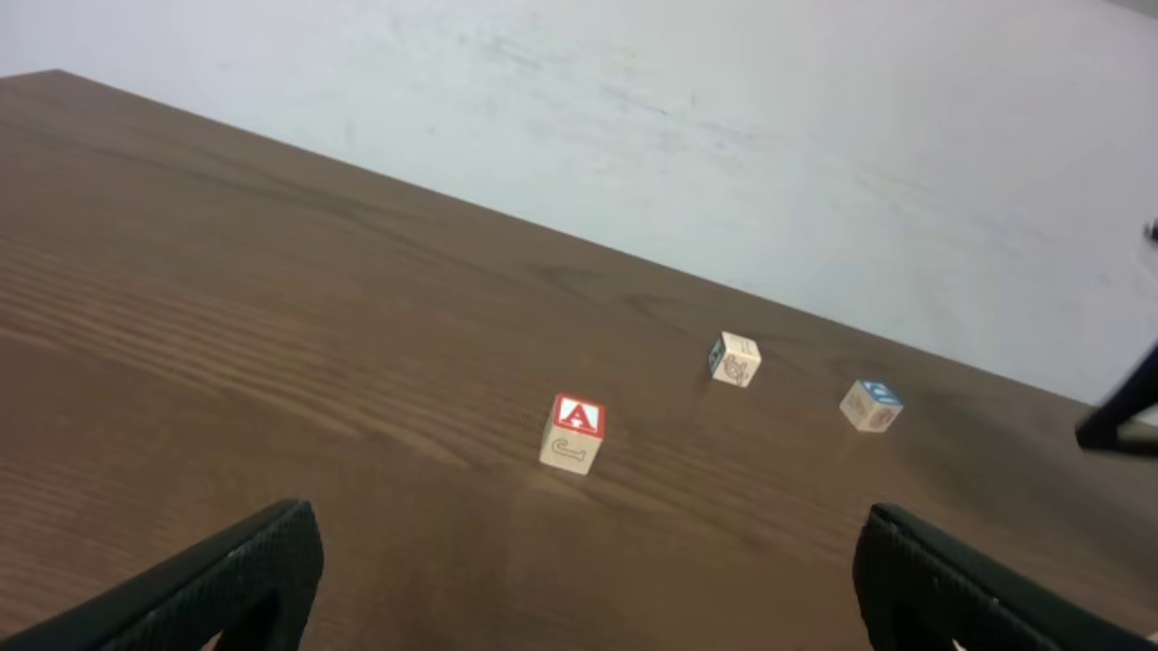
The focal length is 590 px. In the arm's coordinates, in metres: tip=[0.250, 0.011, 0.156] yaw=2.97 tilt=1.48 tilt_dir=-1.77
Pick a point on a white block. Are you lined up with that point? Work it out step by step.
White block: pixel (733, 360)
Going straight down, the gripper lands: below the image
Error right in the image ≈ 0.166 m
Error up in the image ≈ 0.314 m
Image right, in the arm's axes = (cos(yaw), sin(yaw)) = (cos(2.97), sin(2.97)) = (-0.985, 0.171)
Image up, in the arm's axes = (-sin(yaw), cos(yaw)) = (-0.171, -0.985)
Move = error right * image right + error up * image up = 0.166 * (-0.985, 0.171) + 0.314 * (-0.171, -0.985) = (-0.217, -0.281) m
Goal = tip + move = (0.250, 0.011) + (-0.217, -0.281) = (0.033, -0.270) m
Distance to move = sqrt((-0.217)^2 + (-0.281)^2) = 0.355 m
Lined up (within 0.02 m)? 0.355 >= 0.02, so no
